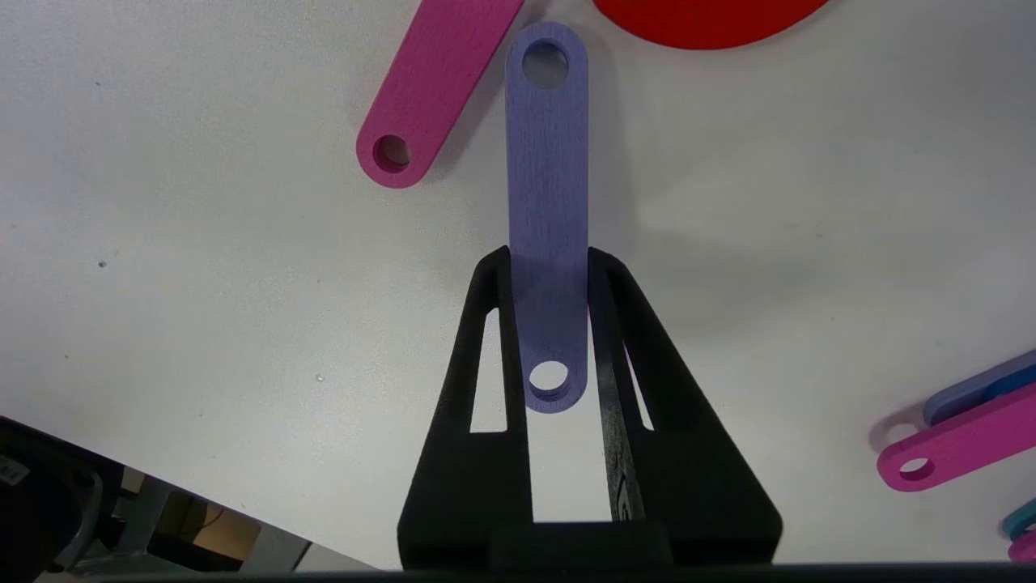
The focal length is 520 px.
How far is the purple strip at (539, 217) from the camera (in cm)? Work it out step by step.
Physical size ≈ 1.7 cm
Opposite edges: (509, 217), (588, 217)
Size in the image = 588 - 509 = 79 px
Depth = focal length · physical size / size in the image = 520 · 1.7 / 79 = 11.2 cm
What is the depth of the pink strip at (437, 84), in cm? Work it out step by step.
Physical size ≈ 1.8 cm
Opposite edges: (394, 60), (466, 100)
Size in the image = √((466 - 394)² + (100 - 60)²) = 82 px
Depth = focal length · physical size / size in the image = 520 · 1.8 / 82 = 11.4 cm
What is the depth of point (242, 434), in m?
0.180
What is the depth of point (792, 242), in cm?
13.6
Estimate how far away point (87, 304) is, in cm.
15.8
